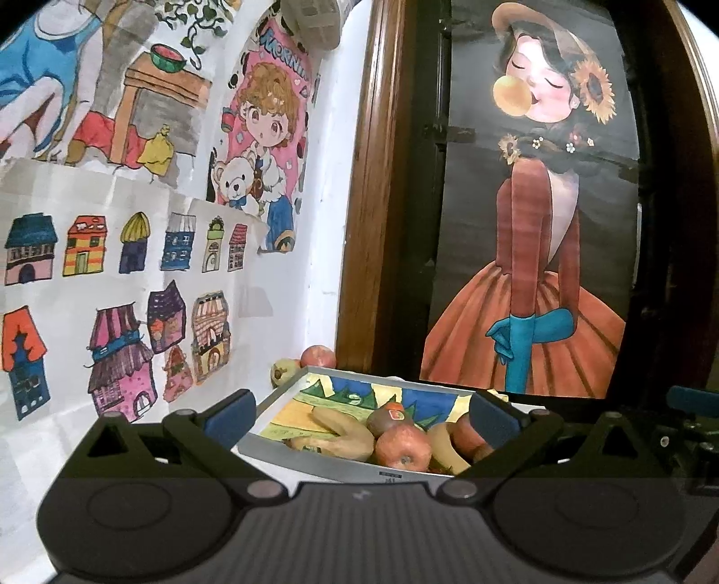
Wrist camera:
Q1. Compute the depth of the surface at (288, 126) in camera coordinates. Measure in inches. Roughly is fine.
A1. Roughly 18 in from the viewpoint.

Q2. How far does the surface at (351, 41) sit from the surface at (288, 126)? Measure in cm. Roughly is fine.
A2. Close to 34 cm.

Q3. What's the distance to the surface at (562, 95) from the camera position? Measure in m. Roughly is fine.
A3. I'd say 0.66 m.

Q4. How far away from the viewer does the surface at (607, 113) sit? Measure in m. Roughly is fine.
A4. I'd estimate 0.64 m.

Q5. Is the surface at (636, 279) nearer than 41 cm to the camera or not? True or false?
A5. False

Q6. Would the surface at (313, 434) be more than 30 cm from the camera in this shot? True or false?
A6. True

